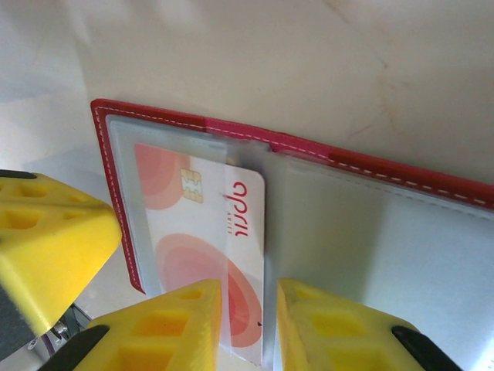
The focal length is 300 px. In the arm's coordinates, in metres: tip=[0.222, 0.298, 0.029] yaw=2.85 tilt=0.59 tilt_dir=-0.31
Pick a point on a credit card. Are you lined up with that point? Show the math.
Credit card: at (193, 232)
Going straight down, the gripper lands at: (262, 280)
Gap right in the image ~ -0.030 m
Gap up in the image ~ 0.008 m
Image right, in the arm's axes = (cos(yaw), sin(yaw)) = (cos(2.85), sin(2.85)) = (-0.958, 0.287)
Image up, in the arm's axes = (-sin(yaw), cos(yaw)) = (-0.287, -0.958)
Move = gap right * image right + gap up * image up = -0.030 * (-0.958, 0.287) + 0.008 * (-0.287, -0.958) = (0.026, -0.016) m
Target = tip + move = (0.222, 0.298) + (0.026, -0.016) = (0.248, 0.282) m
Distance to move = sqrt(0.026**2 + (-0.016)**2) = 0.031 m
Lined up (within 0.02 m)? 0.031 >= 0.02, so no
